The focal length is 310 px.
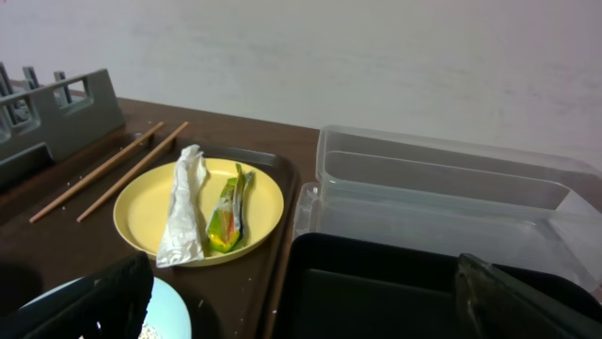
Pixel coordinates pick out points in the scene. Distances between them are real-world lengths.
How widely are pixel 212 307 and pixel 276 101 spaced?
0.427m

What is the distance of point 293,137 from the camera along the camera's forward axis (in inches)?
22.65

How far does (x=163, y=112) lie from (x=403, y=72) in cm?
46.9

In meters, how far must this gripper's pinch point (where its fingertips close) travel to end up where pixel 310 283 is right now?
0.213

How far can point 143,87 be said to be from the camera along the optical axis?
2.082ft

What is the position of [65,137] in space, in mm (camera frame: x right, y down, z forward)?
(-331, -43, 430)

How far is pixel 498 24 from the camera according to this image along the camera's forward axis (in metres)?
0.487

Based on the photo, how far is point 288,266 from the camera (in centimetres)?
26.9

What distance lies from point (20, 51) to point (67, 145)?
39.4 centimetres

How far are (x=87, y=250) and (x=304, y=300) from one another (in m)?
0.218

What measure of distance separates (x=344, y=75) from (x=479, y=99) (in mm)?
244

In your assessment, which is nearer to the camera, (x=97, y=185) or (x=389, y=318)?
(x=389, y=318)

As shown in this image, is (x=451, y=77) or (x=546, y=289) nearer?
(x=546, y=289)

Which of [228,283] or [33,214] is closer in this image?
[228,283]

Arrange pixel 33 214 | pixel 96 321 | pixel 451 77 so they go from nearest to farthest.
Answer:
pixel 96 321 < pixel 33 214 < pixel 451 77

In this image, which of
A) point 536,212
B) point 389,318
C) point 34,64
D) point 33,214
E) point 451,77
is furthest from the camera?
point 34,64

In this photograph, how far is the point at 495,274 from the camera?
0.248 ft

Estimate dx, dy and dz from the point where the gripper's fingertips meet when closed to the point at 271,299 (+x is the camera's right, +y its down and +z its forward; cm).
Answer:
(-2.4, 8.3, 17.7)

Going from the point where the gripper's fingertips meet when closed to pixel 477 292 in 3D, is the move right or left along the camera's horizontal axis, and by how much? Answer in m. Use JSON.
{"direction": "right", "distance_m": 0.047}

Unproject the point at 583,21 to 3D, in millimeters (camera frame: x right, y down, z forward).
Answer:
(440, -227, 468)

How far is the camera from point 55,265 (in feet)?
0.914

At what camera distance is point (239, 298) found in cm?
26.9

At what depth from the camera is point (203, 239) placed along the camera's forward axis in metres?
0.320

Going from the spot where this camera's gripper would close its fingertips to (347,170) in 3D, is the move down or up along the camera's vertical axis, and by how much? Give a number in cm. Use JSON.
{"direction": "up", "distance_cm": 3.1}

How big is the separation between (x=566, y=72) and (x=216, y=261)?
61.7cm

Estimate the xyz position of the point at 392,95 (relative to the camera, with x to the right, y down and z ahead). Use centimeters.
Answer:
(17.5, -13.4, 56.4)

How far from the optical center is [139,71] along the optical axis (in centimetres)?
61.9
